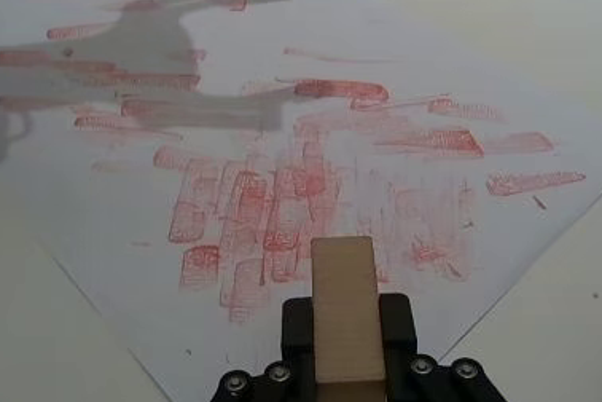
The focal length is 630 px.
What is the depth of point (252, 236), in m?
0.218
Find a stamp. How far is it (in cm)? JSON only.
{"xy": [343, 287], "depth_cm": 16.4}
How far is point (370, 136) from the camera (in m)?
0.257
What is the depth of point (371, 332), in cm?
15.6
